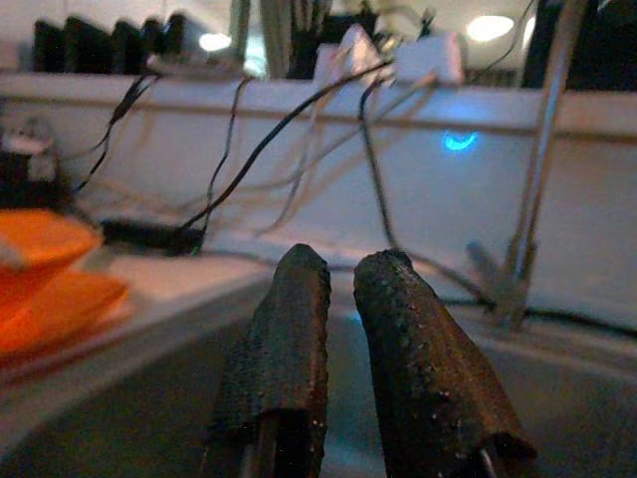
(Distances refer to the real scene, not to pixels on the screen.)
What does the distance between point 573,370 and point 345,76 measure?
39.5 centimetres

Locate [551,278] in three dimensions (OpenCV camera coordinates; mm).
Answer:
(257, 48, 439)

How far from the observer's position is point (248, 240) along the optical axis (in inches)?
22.15

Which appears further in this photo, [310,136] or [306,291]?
[310,136]

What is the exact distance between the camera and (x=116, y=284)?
34.0 centimetres

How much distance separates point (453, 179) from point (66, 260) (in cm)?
37.9

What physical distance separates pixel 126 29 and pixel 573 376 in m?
0.82

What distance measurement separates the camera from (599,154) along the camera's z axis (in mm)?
407

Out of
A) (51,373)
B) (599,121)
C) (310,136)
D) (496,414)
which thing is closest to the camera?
(496,414)

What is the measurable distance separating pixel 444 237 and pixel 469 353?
0.41 meters

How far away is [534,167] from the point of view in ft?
1.26

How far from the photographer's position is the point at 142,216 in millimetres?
620

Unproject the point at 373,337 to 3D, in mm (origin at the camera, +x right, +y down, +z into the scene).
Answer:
(10, 19, 74)

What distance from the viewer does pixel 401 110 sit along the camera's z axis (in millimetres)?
454

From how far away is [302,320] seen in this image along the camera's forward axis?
71 mm

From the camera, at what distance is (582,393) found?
0.35 m

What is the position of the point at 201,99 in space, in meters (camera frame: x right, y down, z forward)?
(-0.161, -0.187, 0.556)

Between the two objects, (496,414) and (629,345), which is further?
(629,345)

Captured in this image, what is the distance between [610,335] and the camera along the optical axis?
410 millimetres

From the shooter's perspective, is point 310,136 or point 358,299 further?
point 310,136

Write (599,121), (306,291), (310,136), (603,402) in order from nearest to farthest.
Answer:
(306,291) < (603,402) < (599,121) < (310,136)

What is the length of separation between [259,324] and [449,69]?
16.79 inches

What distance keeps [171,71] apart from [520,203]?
46.6 cm
